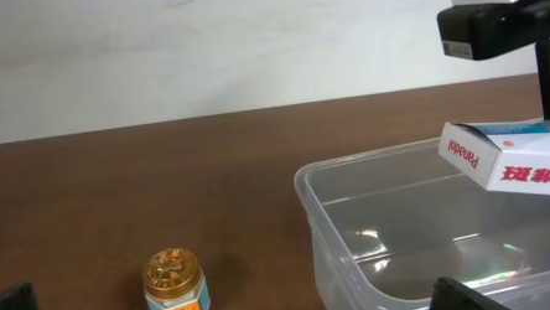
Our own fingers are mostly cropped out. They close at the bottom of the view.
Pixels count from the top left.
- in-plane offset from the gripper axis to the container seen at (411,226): right 14.0 centimeters and down 11.7 centimeters
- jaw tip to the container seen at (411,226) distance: 26.8 centimeters
